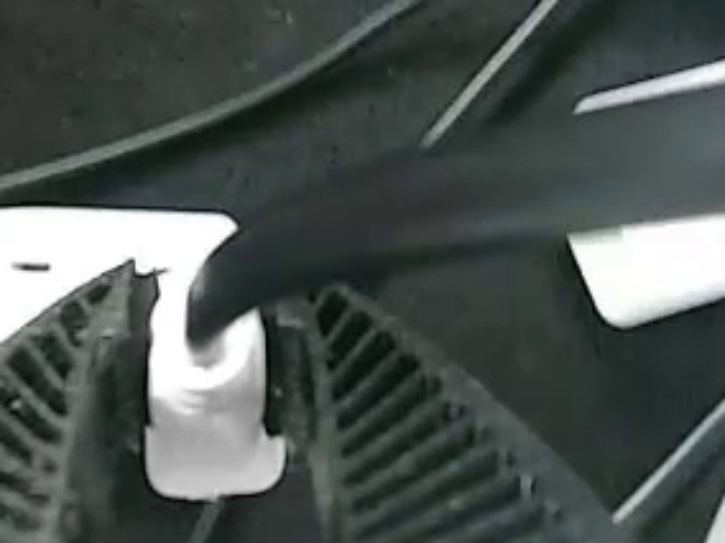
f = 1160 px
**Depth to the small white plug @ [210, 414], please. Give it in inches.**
I'd say 4.8 in.

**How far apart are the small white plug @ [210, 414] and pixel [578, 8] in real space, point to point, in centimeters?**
They're about 10.6 cm apart.

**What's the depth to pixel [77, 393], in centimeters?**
About 11.0 cm.

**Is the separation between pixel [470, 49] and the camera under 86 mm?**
No.

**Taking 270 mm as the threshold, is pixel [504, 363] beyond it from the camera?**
No.

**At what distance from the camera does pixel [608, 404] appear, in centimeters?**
It's 18.3 cm away.

